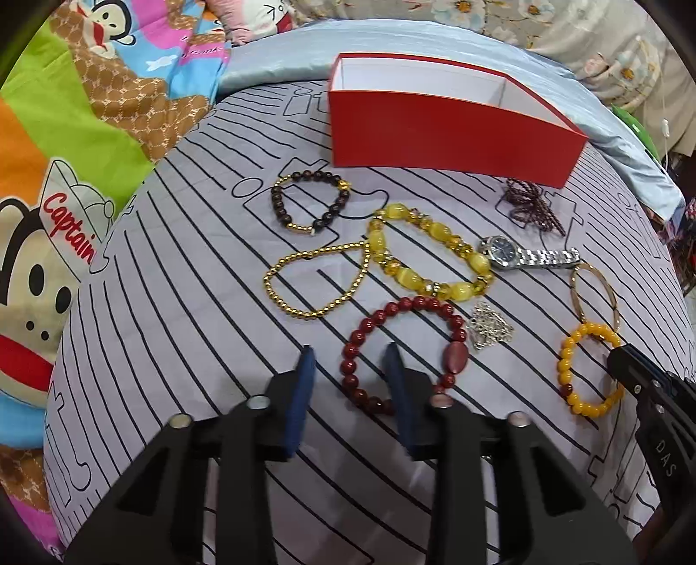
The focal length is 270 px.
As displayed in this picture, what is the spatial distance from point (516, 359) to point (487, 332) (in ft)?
0.078

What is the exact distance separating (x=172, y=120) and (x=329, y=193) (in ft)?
1.150

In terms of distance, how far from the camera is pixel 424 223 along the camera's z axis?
0.534 ft

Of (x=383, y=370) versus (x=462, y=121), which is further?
(x=462, y=121)

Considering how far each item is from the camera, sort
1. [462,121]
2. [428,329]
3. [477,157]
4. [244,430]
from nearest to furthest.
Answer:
[244,430]
[428,329]
[462,121]
[477,157]

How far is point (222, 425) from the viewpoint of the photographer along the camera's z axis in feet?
0.227

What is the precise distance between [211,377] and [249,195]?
0.133 m

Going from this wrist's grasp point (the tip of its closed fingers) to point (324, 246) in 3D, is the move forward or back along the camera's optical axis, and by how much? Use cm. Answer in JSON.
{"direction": "forward", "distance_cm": 3.0}

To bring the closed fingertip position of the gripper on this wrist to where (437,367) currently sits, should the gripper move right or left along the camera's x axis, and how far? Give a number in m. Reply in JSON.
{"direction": "right", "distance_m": 0.044}

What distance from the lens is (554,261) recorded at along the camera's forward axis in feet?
0.480

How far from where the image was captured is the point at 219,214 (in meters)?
0.178

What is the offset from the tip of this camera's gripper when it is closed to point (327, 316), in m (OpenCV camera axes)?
(-0.011, -0.017, 0.007)

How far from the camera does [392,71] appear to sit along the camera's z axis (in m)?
0.254

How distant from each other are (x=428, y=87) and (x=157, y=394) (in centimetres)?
41.1

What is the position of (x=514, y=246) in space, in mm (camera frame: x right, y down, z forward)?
(110, -24, 152)

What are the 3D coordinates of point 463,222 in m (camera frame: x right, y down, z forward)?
(0.079, -0.041, 0.168)

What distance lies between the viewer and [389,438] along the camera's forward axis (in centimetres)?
10.5

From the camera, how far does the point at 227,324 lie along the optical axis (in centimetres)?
13.6

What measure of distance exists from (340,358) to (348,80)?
32.5 cm

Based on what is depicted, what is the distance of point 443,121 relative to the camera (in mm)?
157

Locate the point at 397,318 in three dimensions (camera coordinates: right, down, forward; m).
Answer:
(0.026, 0.019, 0.136)

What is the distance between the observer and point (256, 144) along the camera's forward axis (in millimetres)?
228

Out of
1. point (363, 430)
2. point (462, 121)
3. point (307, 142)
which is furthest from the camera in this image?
point (307, 142)

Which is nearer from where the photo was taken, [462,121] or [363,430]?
[363,430]

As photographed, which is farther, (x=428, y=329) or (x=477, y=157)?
(x=477, y=157)

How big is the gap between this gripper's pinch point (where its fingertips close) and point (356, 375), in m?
0.013

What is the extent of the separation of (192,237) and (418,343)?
16.5cm
